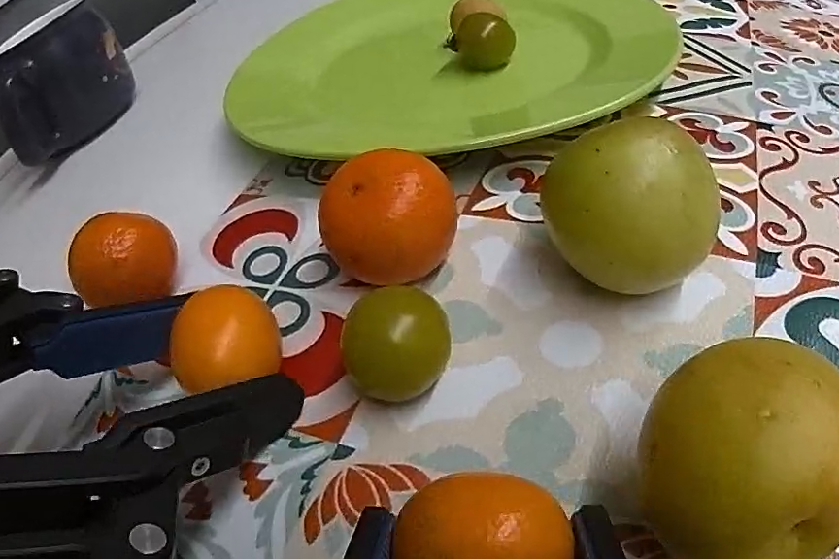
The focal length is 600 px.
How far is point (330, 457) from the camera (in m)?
0.150
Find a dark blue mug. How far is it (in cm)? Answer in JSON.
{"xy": [61, 76], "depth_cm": 26.2}
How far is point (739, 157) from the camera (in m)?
0.207
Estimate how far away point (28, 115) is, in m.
0.252
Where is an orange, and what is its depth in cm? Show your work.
Position in the image: (482, 544)
Edges: (392, 549), (573, 549)
Apparent span = 573 − 392 = 181 px
Actual span ≈ 3.4 cm
Distance = focal length × actual span ÷ apparent span = 600 × 3.4 ÷ 181 = 11.3 cm
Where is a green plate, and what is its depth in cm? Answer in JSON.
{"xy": [357, 76], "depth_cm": 27.1}
